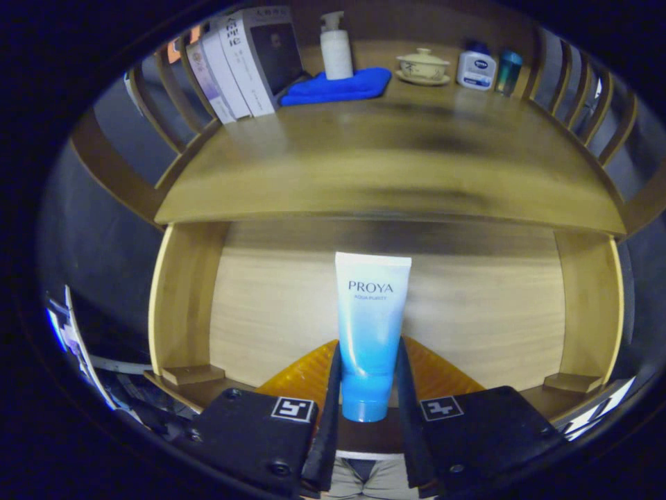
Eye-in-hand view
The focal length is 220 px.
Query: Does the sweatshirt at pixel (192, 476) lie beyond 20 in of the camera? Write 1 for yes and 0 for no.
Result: I can't spot any sweatshirt.
